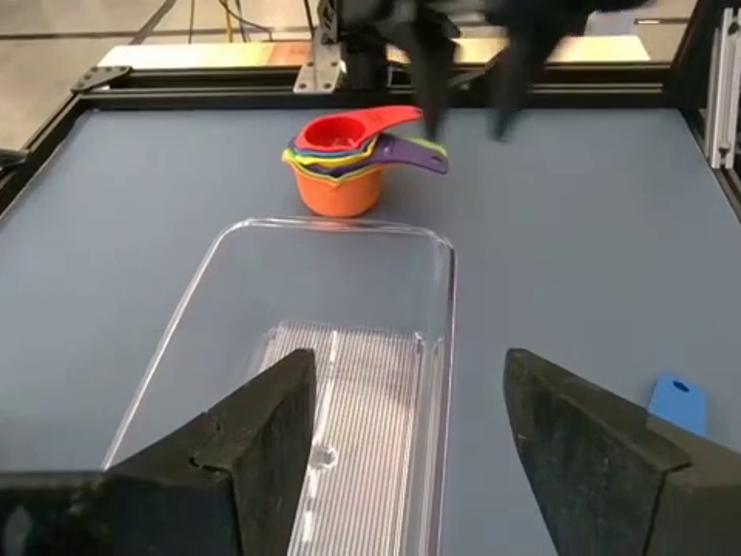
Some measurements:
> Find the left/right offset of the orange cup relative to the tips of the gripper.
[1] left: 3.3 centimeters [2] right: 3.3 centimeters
1
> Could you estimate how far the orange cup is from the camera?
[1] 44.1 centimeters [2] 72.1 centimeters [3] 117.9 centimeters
1
